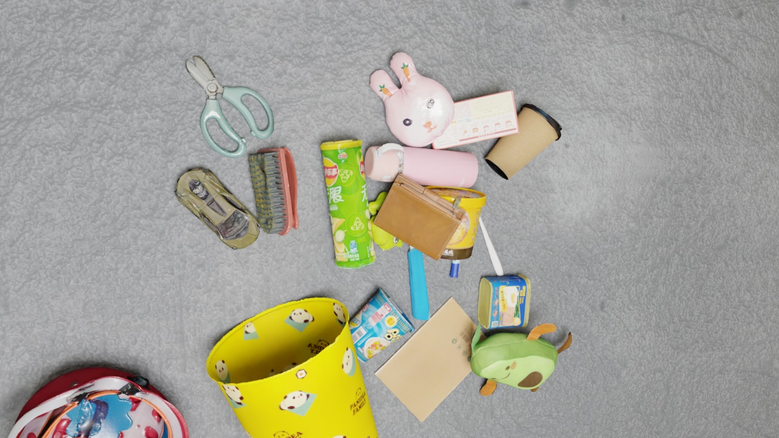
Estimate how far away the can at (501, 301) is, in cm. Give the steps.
Edges: (504, 274), (504, 328)
Actual size parallel to the image plane ≈ 10.3 cm
Apparent size = 328 − 274 = 54 px
Focal length ≈ 560 px
Depth = focal length × actual size ÷ apparent size = 560 × 10.3 ÷ 54 = 106.8 cm
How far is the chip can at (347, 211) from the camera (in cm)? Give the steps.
Edges: (340, 140), (355, 267)
Actual size parallel to the image plane ≈ 22.0 cm
Apparent size = √((355 − 340)² + (267 − 140)²) = 128 px
Depth = focal length × actual size ÷ apparent size = 560 × 22.0 ÷ 128 = 96.2 cm
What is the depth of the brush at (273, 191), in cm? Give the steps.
Edges: (271, 148), (283, 235)
Actual size parallel to the image plane ≈ 14.6 cm
Apparent size = √((283 − 271)² + (235 − 148)²) = 88 px
Depth = focal length × actual size ÷ apparent size = 560 × 14.6 ÷ 88 = 92.9 cm
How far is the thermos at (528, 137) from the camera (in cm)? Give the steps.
Edges: (548, 114), (501, 177)
Actual size parallel to the image plane ≈ 14.6 cm
Apparent size = √((548 − 501)² + (177 − 114)²) = 79 px
Depth = focal length × actual size ÷ apparent size = 560 × 14.6 ÷ 79 = 103.5 cm
